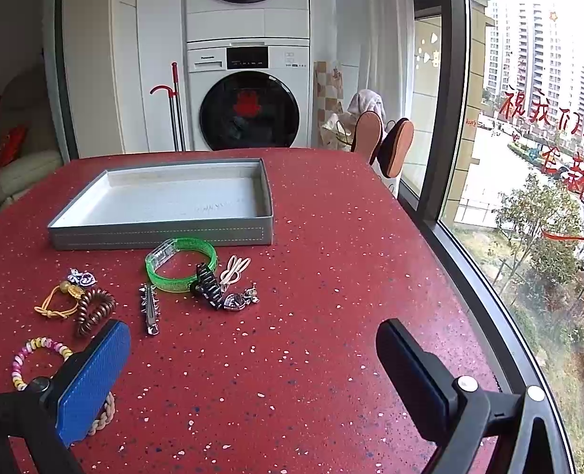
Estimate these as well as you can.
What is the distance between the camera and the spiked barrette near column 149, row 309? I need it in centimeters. About 22.5 centimeters.
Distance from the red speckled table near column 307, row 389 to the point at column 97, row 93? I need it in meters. ~1.335 meters
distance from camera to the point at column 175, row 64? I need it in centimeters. Maybe 100.4 centimeters.
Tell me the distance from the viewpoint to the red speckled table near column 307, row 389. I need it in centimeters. That's 18.6 centimeters.
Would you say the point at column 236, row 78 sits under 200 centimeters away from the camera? Yes.
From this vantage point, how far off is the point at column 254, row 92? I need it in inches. I'd estimate 49.9 inches.
